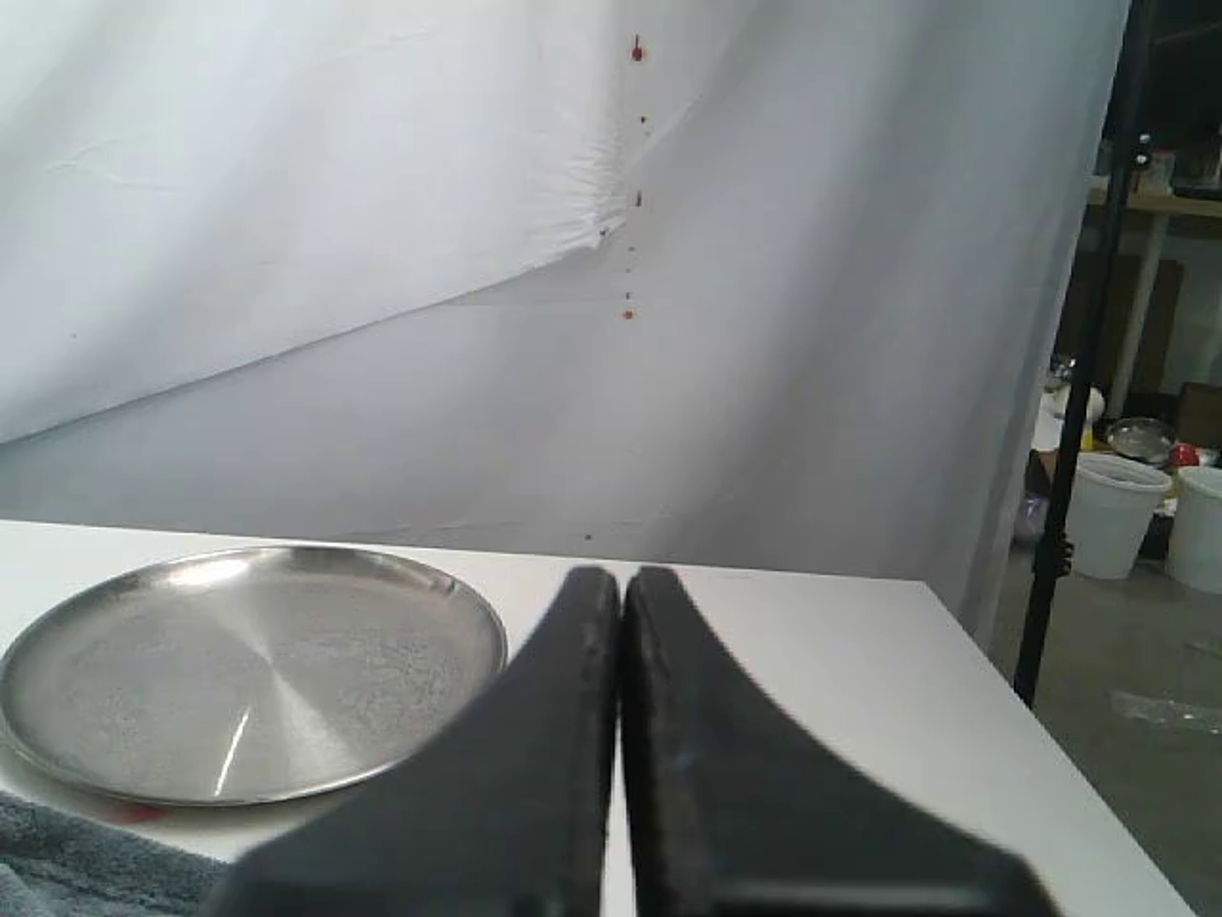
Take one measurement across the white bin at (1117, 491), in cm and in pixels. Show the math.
Physical span: about 36.2 cm
Opposite edges: (1098, 578), (1127, 461)
Apparent span = sqrt((1127 - 1098)^2 + (578 - 461)^2) = 121 px
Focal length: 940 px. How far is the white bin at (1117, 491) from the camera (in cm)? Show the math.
Depth = focal length * physical span / apparent span = 940 * 36.2 / 121 = 281.2 cm
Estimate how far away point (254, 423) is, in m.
0.956
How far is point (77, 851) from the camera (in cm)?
37.2
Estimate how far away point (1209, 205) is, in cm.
334.1
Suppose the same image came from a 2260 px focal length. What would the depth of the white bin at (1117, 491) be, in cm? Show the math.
Depth = focal length * physical span / apparent span = 2260 * 36.2 / 121 = 676.1 cm
